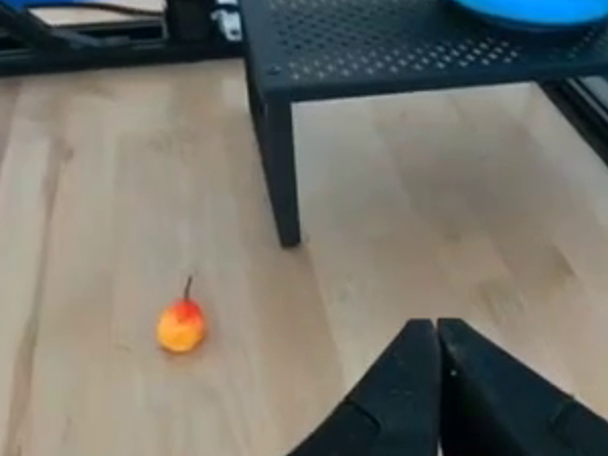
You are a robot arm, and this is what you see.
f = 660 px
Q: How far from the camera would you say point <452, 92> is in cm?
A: Seen from the camera, point <452, 92> lies at a depth of 66.6 centimeters.
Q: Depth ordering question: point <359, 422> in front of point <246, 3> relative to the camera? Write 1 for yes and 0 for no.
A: 1
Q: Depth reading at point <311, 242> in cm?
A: From where the picture was taken, point <311, 242> is about 50.0 centimeters away.
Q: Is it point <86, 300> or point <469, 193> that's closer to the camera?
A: Measured from the camera, the closer of point <86, 300> and point <469, 193> is point <86, 300>.
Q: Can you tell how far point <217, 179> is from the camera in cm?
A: Seen from the camera, point <217, 179> lies at a depth of 56.1 centimeters.
